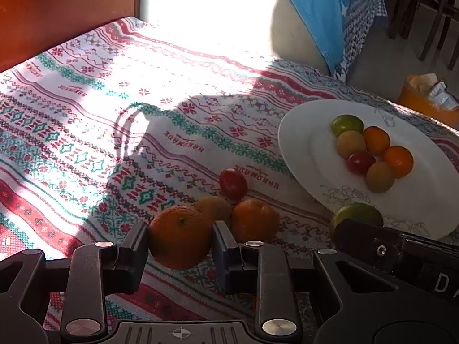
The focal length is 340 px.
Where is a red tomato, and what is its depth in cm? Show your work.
Position in the image: (232, 182)
Edge pixels: (219, 175), (246, 193)
Apparent size = √((246 - 219)² + (193 - 175)²) = 32 px
Physical size ≈ 2.4 cm
Distance = focal length · physical size / apparent size = 340 · 2.4 / 32 = 25.5 cm
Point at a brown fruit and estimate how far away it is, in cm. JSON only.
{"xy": [180, 233], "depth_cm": 13.5}
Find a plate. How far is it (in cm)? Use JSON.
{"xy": [424, 203], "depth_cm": 24.3}
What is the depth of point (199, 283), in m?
0.19
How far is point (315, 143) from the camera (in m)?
0.30
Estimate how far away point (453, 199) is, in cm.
23.6
